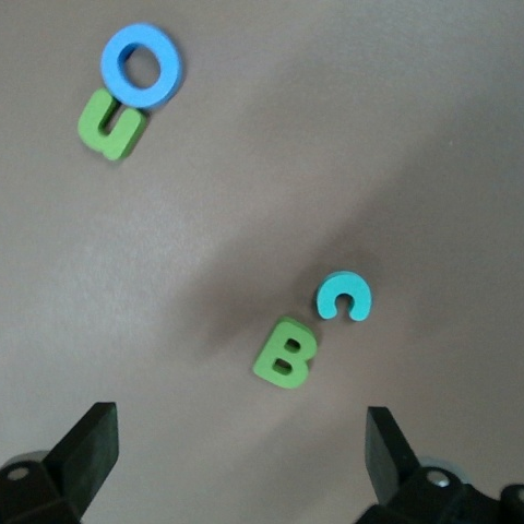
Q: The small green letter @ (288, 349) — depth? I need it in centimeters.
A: 20.0 centimeters
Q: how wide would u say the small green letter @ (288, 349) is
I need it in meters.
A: 0.022 meters
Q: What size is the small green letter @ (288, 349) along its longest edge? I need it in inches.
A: 1.3 inches
